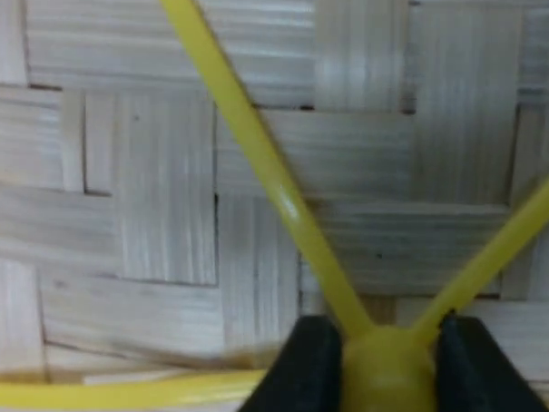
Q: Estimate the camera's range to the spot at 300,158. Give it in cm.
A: 12.5 cm
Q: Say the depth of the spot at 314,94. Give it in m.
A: 0.123 m
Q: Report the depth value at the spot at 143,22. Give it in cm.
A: 12.3 cm
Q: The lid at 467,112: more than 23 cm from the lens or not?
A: no
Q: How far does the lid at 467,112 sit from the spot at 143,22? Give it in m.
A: 0.050 m
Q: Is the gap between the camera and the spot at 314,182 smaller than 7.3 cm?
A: no
